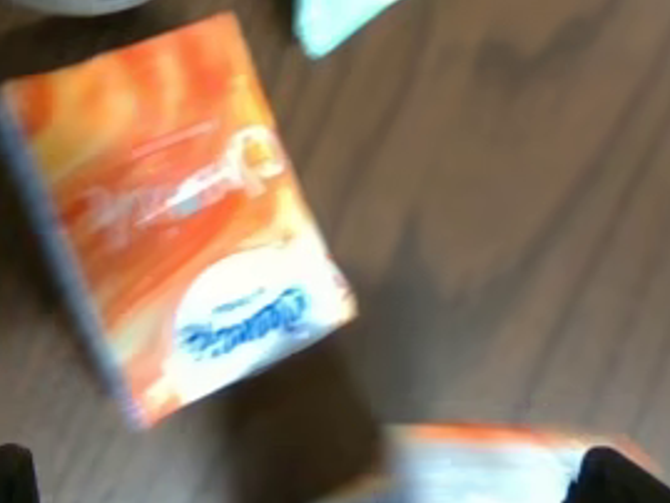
extra depth of the surface at (452, 352) over the surface at (175, 451): 29 millimetres
measured distance the surface at (452, 352) to the surface at (115, 474): 90 millimetres
which farther the surface at (46, 295) or the surface at (384, 397): The surface at (384, 397)
distance between the surface at (384, 397) and the surface at (594, 290): 72 millimetres
depth at the surface at (594, 290): 236 millimetres
